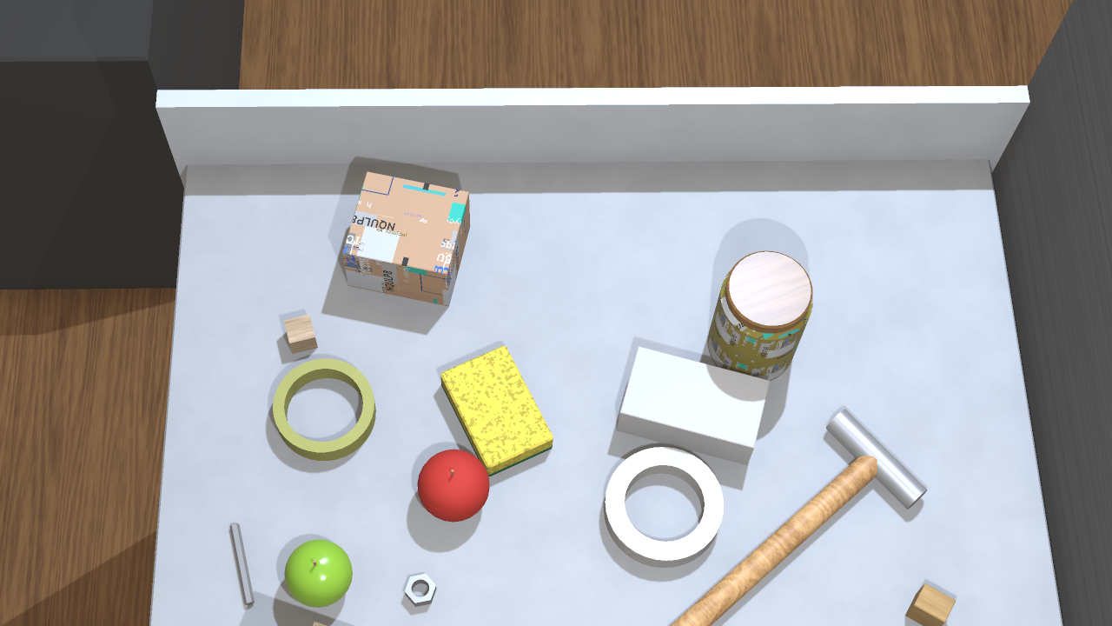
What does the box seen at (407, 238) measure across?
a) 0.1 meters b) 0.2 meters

a

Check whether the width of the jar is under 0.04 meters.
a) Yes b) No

b

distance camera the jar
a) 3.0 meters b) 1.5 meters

b

